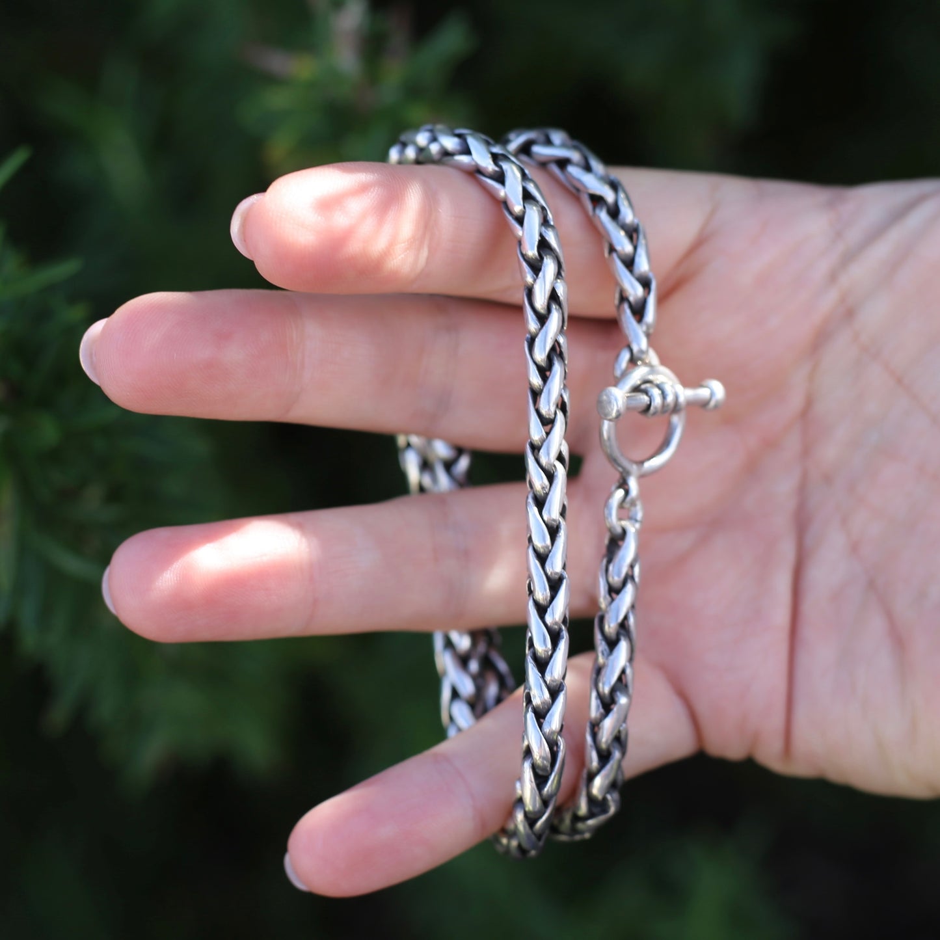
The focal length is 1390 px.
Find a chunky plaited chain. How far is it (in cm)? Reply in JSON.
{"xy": [546, 492], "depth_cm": 17.8}
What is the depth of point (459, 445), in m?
0.205
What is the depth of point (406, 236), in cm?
17.2
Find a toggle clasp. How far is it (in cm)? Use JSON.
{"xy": [650, 403], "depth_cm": 18.3}
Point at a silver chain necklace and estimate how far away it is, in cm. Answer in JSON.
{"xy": [547, 481], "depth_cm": 17.8}
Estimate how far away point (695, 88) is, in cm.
22.7
